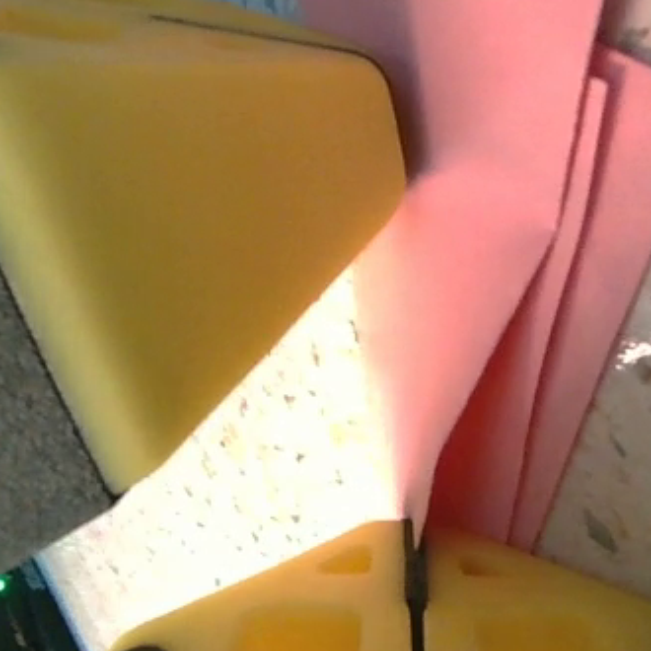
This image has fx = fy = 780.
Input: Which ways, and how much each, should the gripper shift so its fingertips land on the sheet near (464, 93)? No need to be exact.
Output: 4 mm right, 57 mm up, 0 mm forward.
